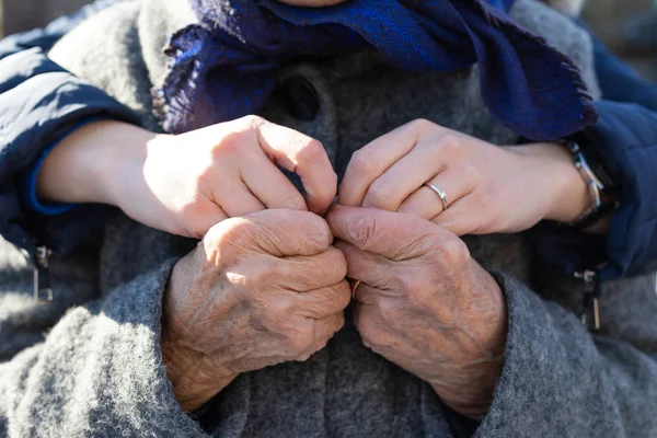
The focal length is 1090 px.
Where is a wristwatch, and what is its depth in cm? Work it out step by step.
Pixel: (595, 183)
Endpoints: (587, 147), (600, 219)
Size in the image = sqrt((600 - 587)**2 + (219 - 147)**2) = 73 px
Actual size ~ 3.7 cm
Depth = focal length * actual size / size in the image = 1090 * 3.7 / 73 = 55.2 cm
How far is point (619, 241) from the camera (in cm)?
54.6
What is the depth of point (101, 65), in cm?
58.8
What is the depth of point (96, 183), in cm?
52.9
